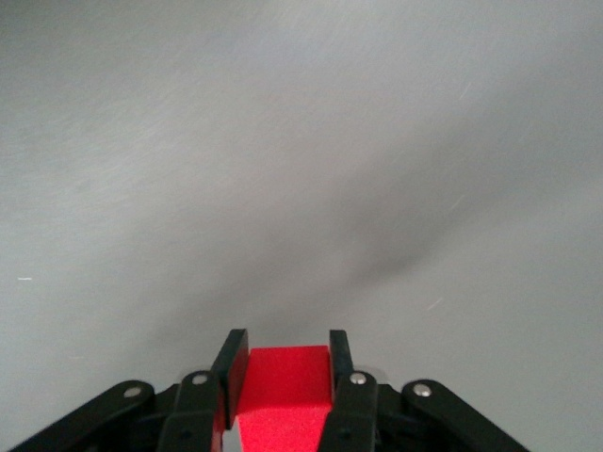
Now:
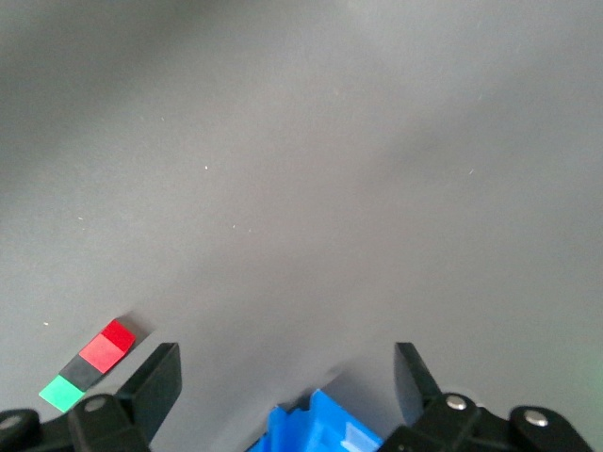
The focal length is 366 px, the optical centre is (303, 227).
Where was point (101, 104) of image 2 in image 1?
out of view
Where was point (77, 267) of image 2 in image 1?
out of view
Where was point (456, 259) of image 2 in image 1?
hidden
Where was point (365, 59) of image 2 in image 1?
[271, 136]
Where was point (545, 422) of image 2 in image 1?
on the gripper
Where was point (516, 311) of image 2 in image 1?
out of view
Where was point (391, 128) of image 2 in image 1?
[313, 243]
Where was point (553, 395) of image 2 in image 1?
out of view
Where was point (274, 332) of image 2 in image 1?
out of view
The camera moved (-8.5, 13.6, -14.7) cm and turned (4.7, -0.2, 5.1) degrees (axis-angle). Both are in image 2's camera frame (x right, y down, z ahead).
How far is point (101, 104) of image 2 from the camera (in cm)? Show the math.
In image 1: out of view, so can't triangulate
Depth: about 36.2 cm
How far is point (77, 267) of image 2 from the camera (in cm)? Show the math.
In image 1: out of view, so can't triangulate
Depth: about 40.0 cm
